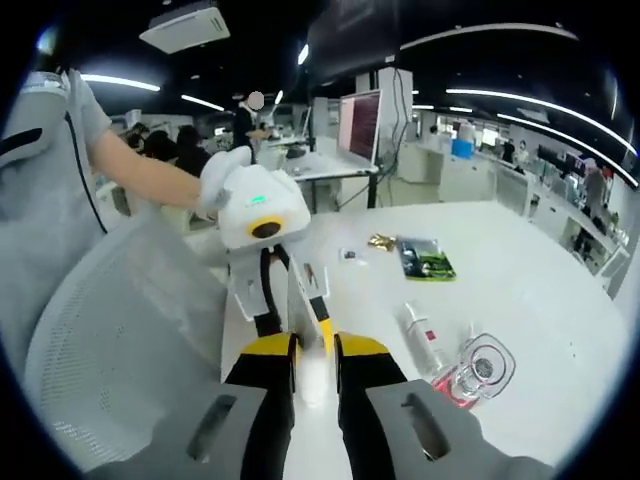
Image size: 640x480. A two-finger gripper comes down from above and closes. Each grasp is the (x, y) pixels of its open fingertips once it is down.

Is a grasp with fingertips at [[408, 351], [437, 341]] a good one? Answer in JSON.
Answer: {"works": true}

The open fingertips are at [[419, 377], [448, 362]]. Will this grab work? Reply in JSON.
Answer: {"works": false, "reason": "off_balance"}

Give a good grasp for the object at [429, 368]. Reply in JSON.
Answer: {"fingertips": [[399, 339], [446, 352]]}

